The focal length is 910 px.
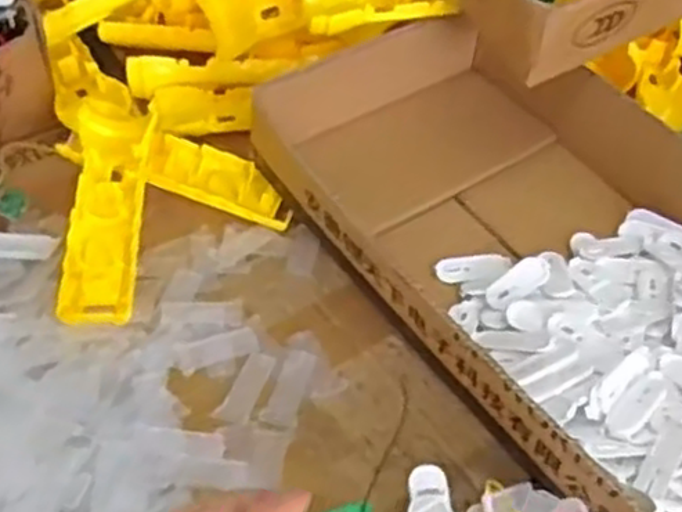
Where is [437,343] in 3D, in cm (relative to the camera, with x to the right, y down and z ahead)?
(5.4, 4.9, 50.1)

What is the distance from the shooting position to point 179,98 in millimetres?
693

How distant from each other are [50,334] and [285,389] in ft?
0.463

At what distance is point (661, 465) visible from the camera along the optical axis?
442mm

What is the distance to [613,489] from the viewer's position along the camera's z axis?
1.364ft

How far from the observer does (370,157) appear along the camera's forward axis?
63.1 centimetres

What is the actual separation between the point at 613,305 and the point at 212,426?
250 mm

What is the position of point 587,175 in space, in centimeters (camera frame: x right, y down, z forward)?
(17.9, -5.9, 64.6)

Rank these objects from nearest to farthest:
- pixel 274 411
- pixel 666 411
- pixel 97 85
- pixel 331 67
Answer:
pixel 666 411
pixel 274 411
pixel 331 67
pixel 97 85

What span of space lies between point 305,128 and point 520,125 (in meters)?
0.172

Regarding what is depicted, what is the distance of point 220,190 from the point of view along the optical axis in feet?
2.115

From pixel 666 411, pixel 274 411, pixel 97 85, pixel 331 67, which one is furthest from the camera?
pixel 97 85

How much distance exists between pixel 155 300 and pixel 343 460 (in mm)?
164

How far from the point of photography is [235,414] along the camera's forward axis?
0.522m

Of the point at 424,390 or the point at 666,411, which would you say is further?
the point at 424,390

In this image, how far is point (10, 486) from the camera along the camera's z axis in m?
0.464

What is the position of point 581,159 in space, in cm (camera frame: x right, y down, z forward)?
(17.7, -7.1, 65.5)

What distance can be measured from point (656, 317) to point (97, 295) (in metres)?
0.338

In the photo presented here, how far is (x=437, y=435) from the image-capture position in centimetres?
51.4

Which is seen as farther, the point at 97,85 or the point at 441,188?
the point at 97,85

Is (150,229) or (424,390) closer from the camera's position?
(424,390)

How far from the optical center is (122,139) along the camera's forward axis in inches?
24.43

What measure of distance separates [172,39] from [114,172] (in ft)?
0.601
